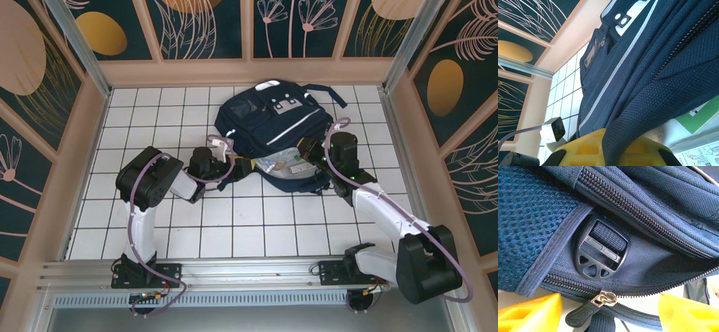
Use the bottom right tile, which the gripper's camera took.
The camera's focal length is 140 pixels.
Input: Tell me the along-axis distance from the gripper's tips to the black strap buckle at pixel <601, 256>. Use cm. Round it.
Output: Something like 1 cm.
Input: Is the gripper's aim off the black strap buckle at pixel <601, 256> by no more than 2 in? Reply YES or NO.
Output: YES
